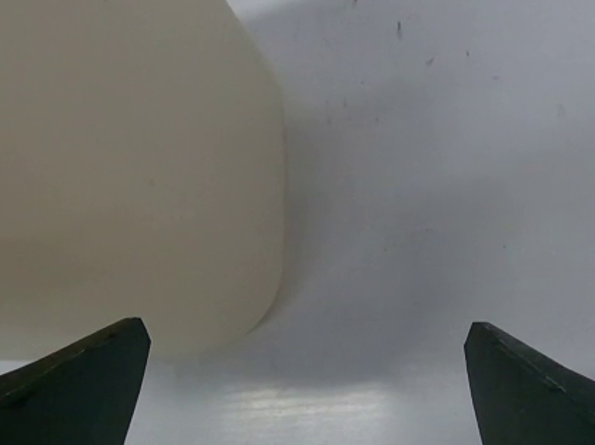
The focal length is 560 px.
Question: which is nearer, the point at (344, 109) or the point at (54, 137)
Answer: Going with the point at (54, 137).

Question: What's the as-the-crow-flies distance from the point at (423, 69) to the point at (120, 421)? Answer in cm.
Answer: Around 24.8 cm, point to point.

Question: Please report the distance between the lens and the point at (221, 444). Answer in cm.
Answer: Roughly 28.7 cm.

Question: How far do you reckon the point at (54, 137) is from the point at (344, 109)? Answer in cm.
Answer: Roughly 19.9 cm in a straight line.

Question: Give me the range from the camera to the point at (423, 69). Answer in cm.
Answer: 31.0 cm.

